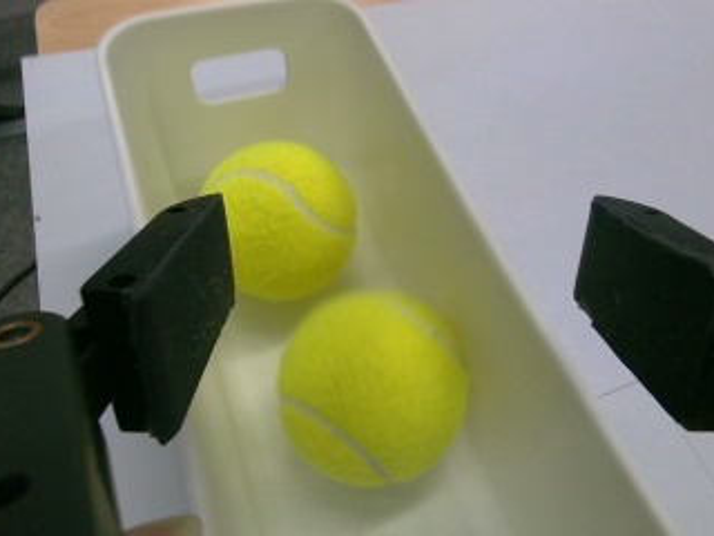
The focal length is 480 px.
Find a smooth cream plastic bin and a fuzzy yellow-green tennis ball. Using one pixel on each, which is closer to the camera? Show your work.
Smooth cream plastic bin: at (425, 257), depth ≈ 19.1 cm
Fuzzy yellow-green tennis ball: at (373, 374), depth ≈ 15.5 cm
Depths: 15.5 < 19.1
Closer: fuzzy yellow-green tennis ball
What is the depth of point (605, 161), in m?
0.288
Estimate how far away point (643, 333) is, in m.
0.086
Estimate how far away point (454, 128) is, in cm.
29.3
